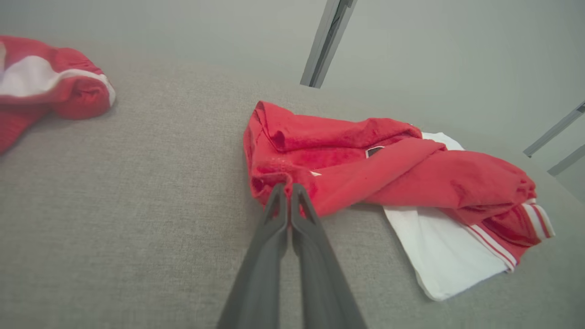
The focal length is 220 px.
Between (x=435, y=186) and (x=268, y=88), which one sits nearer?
(x=435, y=186)

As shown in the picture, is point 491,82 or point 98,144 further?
point 491,82

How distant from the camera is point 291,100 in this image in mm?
322

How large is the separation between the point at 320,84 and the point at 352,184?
1.958 feet

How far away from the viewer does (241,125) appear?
24.0 centimetres

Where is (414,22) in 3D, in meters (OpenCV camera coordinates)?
(0.323, -0.410, 0.583)

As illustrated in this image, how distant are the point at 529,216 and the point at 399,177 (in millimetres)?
145

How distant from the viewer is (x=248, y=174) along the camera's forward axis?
195 mm

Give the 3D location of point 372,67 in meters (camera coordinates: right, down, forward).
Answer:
(0.236, -0.323, 0.663)

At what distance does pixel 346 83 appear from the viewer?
0.695 metres

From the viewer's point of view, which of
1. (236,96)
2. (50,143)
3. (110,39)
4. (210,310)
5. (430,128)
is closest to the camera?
(210,310)

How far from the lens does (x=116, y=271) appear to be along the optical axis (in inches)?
4.83

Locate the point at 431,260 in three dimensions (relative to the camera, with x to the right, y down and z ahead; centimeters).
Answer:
(11.9, 7.4, 18.9)

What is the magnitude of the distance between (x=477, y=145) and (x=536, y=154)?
0.819m

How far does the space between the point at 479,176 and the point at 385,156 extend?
0.096 m

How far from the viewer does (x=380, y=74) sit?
67.9 centimetres

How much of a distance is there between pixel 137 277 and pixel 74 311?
3.1 centimetres

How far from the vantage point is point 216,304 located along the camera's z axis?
0.421ft

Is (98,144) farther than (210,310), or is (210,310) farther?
(98,144)

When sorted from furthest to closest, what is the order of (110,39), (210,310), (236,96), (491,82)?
(491,82), (110,39), (236,96), (210,310)

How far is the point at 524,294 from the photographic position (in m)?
0.202

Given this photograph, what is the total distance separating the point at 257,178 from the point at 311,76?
0.596 meters

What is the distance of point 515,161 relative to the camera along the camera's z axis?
50.0 cm
